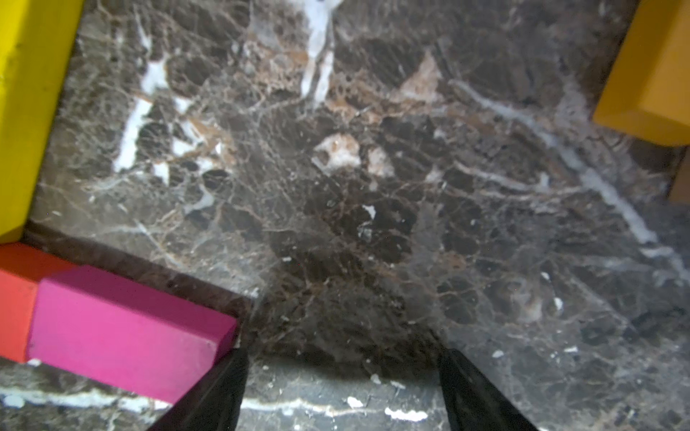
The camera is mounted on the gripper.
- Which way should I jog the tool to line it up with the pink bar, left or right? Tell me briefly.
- Should be left.
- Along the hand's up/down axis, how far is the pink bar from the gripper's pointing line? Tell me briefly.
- Roughly 2.2 centimetres up.
